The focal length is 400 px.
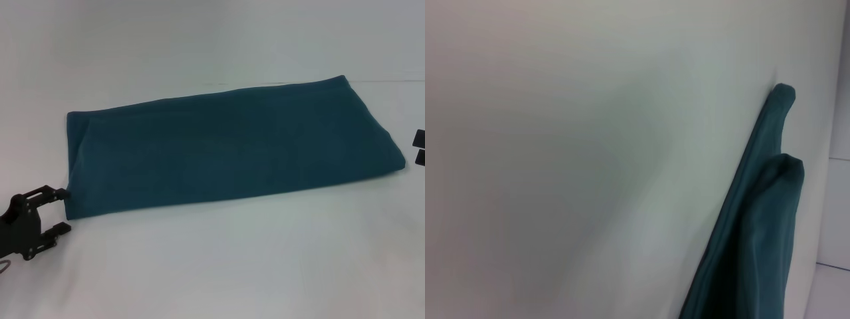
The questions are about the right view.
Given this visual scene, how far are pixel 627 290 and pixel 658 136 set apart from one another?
0.058m

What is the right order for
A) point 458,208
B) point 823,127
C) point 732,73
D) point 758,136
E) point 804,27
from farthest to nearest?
point 823,127, point 804,27, point 758,136, point 732,73, point 458,208

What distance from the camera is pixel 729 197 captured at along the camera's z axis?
0.251 metres

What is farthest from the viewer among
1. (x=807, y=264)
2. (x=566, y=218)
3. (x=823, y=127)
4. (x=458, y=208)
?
(x=807, y=264)

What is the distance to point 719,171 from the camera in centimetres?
22.9

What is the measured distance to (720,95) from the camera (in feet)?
0.687

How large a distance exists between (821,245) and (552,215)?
47.97 inches

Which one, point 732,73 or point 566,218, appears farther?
point 732,73

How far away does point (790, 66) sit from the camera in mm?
373

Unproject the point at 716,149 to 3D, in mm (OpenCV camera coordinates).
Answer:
(45, -7, 217)

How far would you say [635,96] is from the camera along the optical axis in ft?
0.433

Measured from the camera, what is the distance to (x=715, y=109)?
20.6 cm

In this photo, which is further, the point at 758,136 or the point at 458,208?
the point at 758,136

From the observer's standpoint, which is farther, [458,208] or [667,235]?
[667,235]

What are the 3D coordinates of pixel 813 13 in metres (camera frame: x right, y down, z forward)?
(0.201, -0.166, 0.456)

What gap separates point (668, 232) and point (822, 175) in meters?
0.868

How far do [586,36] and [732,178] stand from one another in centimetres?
17.5

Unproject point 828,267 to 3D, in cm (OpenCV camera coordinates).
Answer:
(56.5, 30.8, 118.5)

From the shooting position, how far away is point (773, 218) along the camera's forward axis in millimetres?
266

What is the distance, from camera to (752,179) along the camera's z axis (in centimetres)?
28.4

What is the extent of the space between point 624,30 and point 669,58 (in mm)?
34

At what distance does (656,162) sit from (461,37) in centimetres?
9.1

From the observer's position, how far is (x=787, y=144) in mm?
422
